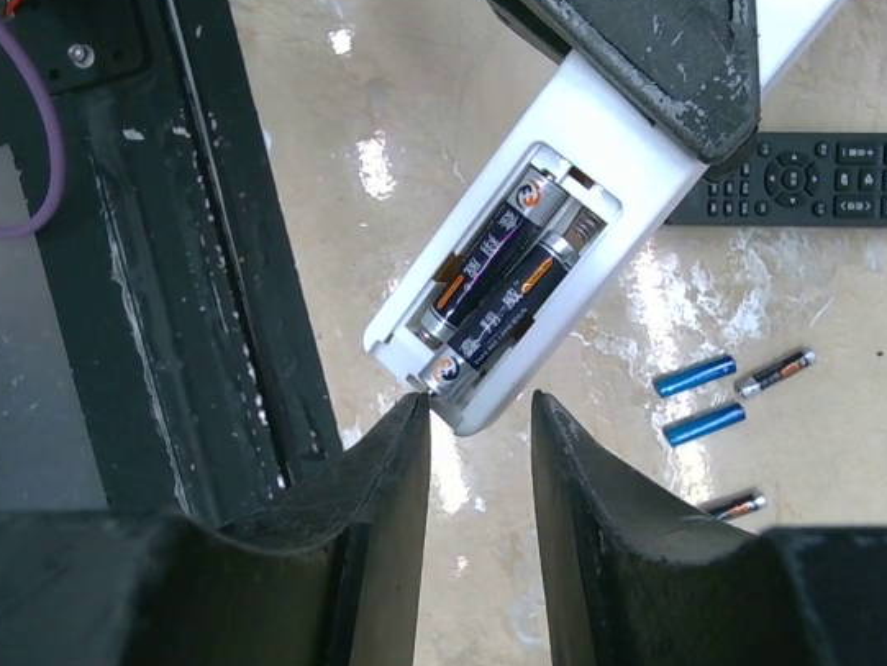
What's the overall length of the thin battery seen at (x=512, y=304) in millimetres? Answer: 51 millimetres
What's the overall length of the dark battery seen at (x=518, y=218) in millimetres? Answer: 44 millimetres
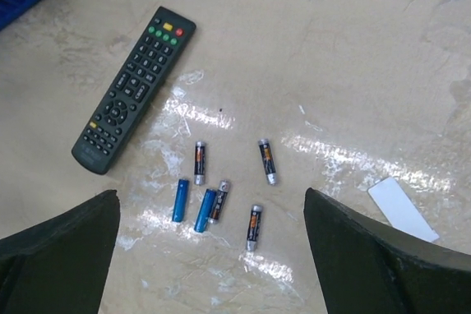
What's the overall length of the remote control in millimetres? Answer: 183 millimetres
